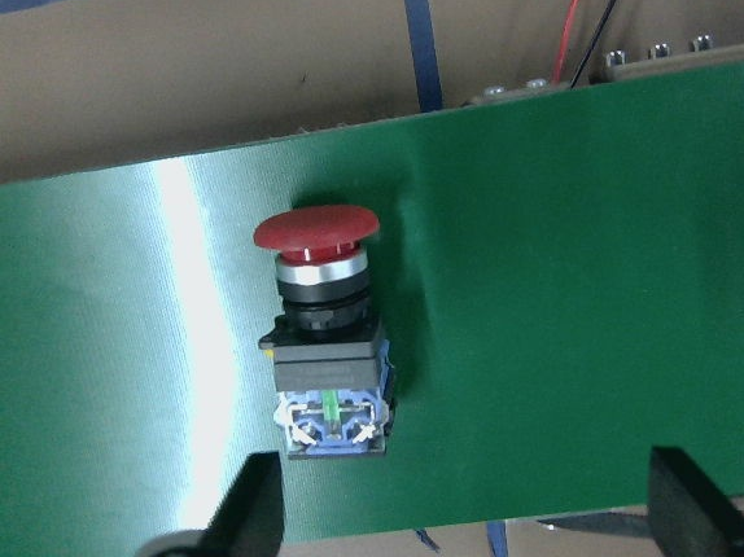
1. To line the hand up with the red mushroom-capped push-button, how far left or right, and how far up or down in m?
Left 0.044 m, then up 0.060 m
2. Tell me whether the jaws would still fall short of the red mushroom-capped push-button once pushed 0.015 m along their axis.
Yes
